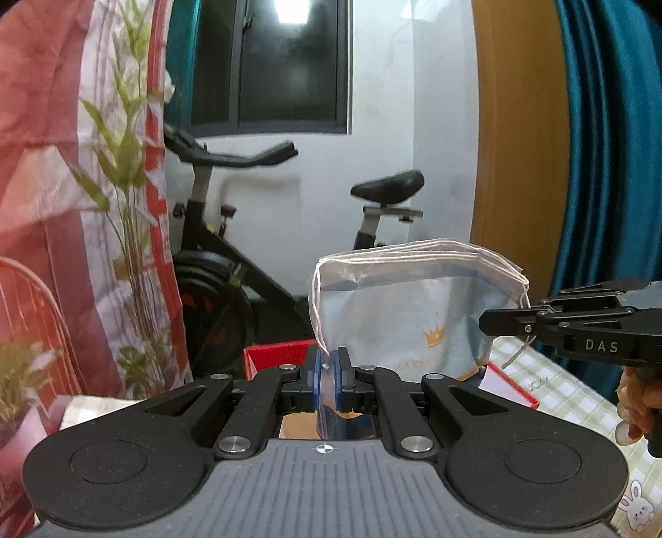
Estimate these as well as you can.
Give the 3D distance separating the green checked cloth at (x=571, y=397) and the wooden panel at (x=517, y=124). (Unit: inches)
Best guess: 25.7 in.
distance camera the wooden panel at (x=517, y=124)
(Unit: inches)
It's 24.0 in away.
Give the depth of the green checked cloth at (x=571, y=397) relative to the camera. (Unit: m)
Looks like 0.418 m.
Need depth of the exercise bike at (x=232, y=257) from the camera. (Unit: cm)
About 103.8 cm from the camera.
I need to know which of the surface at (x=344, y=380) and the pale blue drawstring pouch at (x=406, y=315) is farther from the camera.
The farther one is the pale blue drawstring pouch at (x=406, y=315).
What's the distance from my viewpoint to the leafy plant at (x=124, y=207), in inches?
About 24.2 in.
